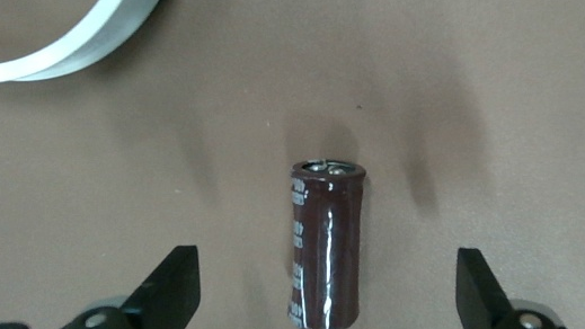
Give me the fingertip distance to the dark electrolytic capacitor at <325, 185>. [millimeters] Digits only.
33

